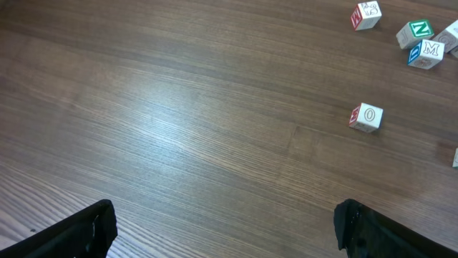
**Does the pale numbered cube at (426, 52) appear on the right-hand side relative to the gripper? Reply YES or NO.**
YES

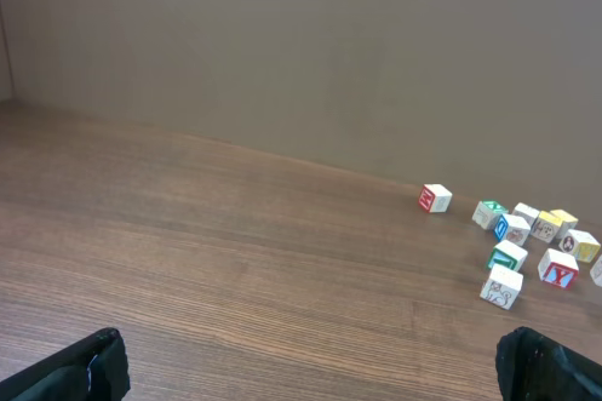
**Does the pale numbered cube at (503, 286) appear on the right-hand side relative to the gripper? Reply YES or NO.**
YES

